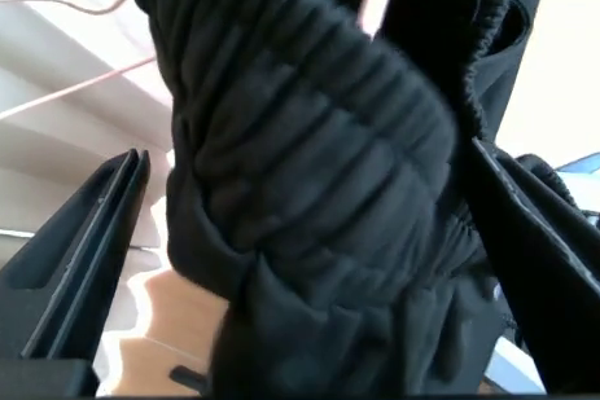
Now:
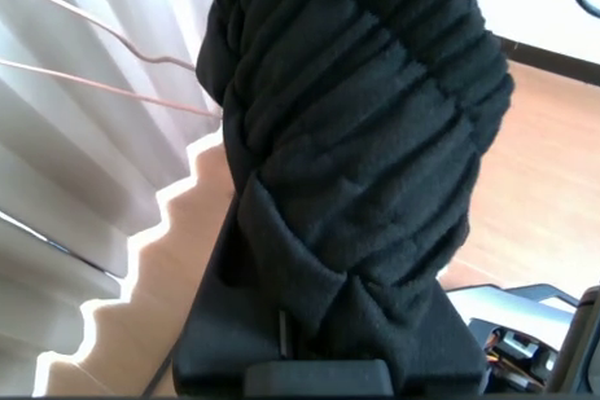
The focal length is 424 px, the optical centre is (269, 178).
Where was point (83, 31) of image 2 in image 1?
[27, 15]
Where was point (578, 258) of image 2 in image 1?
out of view
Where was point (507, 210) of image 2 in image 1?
[538, 77]
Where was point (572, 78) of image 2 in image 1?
out of view
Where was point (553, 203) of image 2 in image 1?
[590, 56]
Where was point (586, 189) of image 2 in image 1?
out of view
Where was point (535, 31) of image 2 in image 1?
out of view
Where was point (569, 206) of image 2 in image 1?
out of view
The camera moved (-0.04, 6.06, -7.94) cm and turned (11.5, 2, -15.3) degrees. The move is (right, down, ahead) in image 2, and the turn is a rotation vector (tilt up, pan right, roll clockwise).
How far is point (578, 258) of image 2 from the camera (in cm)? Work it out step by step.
In image 1: out of view, so can't triangulate
Depth ≈ 122.0 cm
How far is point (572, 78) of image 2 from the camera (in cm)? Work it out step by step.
In image 1: out of view, so can't triangulate
Depth ≈ 151.5 cm
